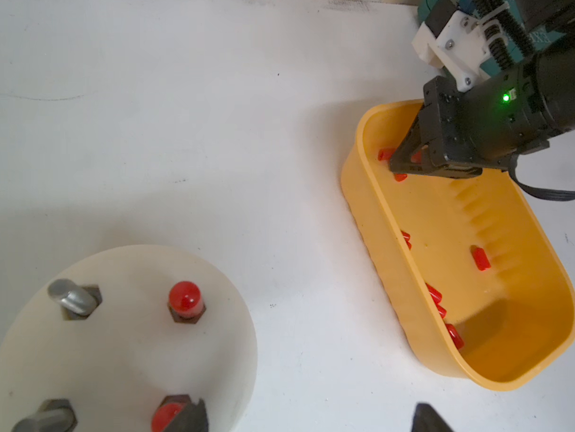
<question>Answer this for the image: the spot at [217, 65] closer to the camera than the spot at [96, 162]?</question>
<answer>Nope</answer>
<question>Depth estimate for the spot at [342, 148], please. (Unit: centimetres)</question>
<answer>It's 34.9 centimeters away.</answer>
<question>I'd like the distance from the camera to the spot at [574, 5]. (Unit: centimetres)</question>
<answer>Roughly 19.5 centimeters from the viewpoint.</answer>
